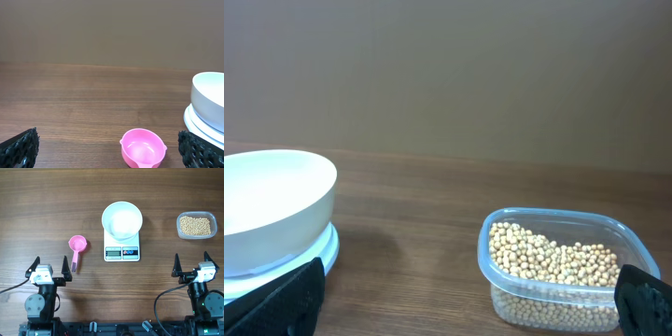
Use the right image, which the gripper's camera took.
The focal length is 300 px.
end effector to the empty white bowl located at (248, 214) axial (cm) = 22
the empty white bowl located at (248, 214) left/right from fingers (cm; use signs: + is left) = +26
